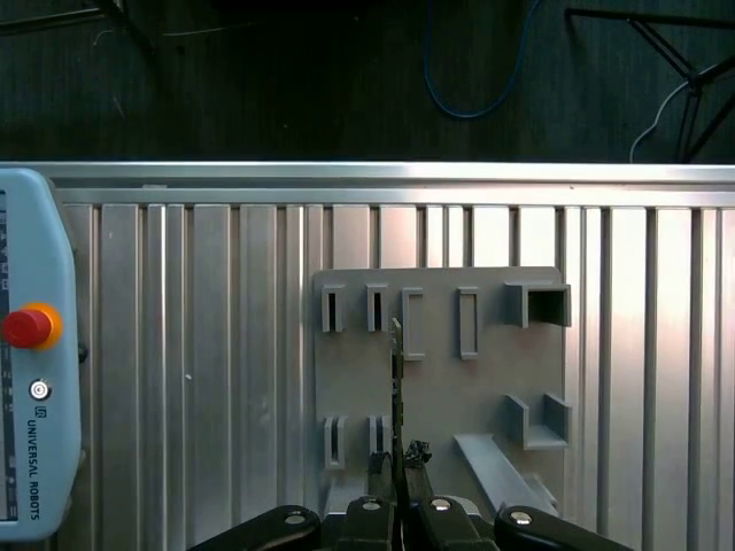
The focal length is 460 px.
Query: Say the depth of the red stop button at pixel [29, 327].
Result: 33.0 cm
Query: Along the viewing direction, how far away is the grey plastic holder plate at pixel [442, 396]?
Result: 38.1 cm
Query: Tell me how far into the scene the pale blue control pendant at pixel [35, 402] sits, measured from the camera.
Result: 34.9 cm
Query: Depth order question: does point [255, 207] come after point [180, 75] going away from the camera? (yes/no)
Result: No
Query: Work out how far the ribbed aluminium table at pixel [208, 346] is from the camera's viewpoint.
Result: 38.6 cm
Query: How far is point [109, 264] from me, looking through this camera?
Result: 38.4 cm
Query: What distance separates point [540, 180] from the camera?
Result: 38.7 cm
